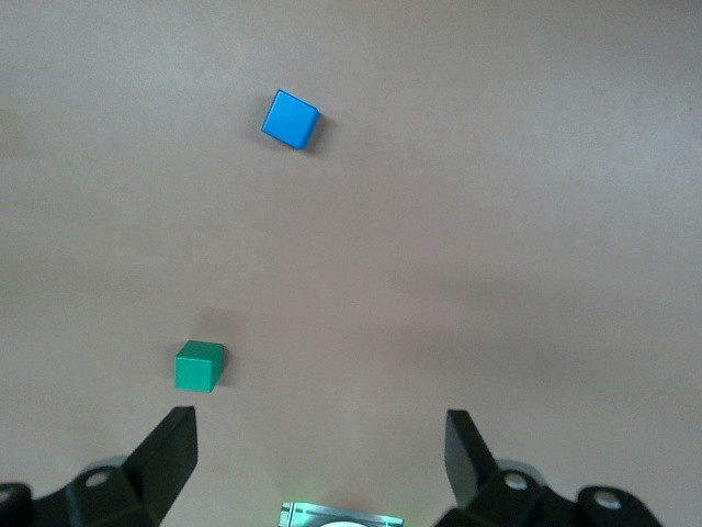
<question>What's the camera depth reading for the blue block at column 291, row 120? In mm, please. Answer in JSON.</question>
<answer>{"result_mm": 473}</answer>
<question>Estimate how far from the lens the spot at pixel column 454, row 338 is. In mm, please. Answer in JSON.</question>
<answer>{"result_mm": 597}</answer>
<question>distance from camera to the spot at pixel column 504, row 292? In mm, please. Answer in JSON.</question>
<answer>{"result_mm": 580}</answer>
